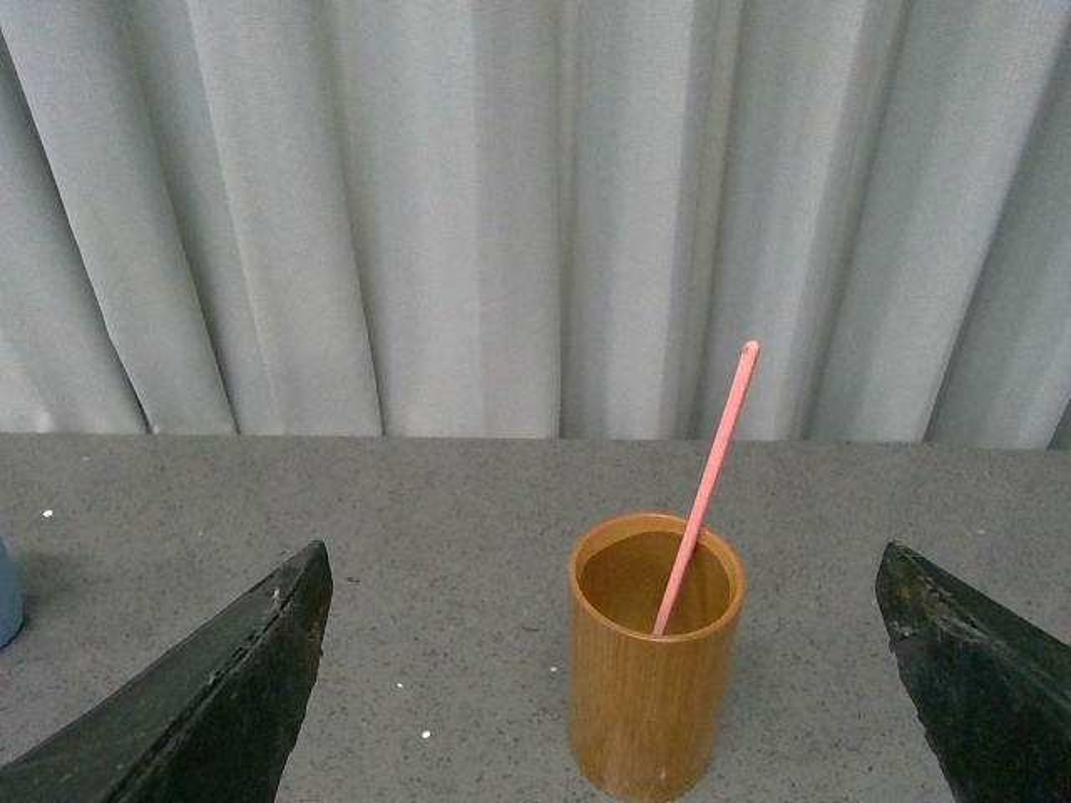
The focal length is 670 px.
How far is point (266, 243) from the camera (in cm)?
53.5
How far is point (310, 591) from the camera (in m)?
0.091
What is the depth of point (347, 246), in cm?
54.8
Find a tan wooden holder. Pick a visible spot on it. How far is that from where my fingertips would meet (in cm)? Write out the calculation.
Where the fingertips would meet: pixel (588, 559), depth ≈ 10.0 cm
Tan wooden holder: pixel (653, 675), depth ≈ 28.5 cm
Forward = object depth - fingertip depth = 28.5 - 10.0 = 18.5 cm
Right of the fingertips ≈ 4.3 cm
Down from the fingertips ≈ 9.2 cm
Total distance = √(forward² + right² + down²) = √(18.5² + 4.3² + 9.2²) = 21.1 cm
